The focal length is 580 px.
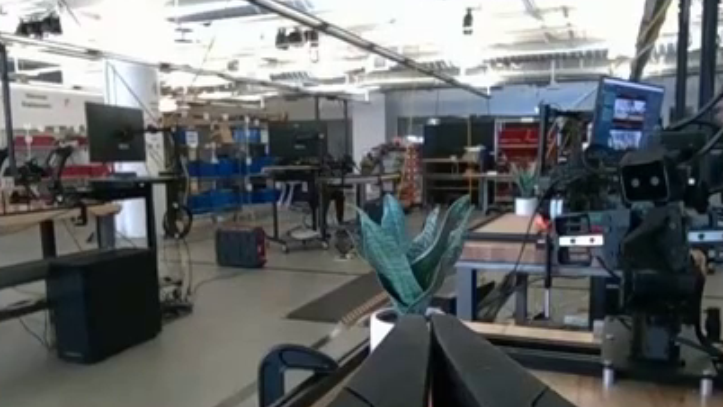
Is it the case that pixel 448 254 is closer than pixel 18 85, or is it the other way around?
pixel 448 254

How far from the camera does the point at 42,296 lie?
3.824 m

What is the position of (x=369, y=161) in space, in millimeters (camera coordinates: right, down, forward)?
(76, -364, 5133)

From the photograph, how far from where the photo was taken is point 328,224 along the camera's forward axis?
18.109 ft

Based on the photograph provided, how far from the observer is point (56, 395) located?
110.07 inches

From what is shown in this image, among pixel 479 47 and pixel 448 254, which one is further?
pixel 479 47

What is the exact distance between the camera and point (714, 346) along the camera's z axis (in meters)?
0.709

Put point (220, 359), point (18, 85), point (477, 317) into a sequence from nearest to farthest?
point (477, 317) < point (220, 359) < point (18, 85)

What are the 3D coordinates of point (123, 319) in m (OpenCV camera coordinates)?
(-1.392, 0.681, 3.409)

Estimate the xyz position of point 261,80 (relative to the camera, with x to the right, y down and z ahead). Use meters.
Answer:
(-0.897, -1.108, 5.382)

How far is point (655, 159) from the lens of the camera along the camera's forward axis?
0.574 meters

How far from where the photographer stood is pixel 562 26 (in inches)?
190.20

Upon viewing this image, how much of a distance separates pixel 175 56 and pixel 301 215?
1.807 meters

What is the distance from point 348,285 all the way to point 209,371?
1662 mm

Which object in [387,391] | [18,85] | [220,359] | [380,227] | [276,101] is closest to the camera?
[387,391]

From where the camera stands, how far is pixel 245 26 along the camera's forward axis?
17.510 ft

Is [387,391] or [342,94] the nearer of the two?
[387,391]

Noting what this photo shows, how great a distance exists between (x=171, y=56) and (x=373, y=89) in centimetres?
181.3

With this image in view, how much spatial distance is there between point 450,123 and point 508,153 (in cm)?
54.6

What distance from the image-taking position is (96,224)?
3.780 m

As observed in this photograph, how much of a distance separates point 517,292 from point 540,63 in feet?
10.402

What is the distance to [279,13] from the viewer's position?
16.637 ft

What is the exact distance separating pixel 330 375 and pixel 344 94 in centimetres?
475.3
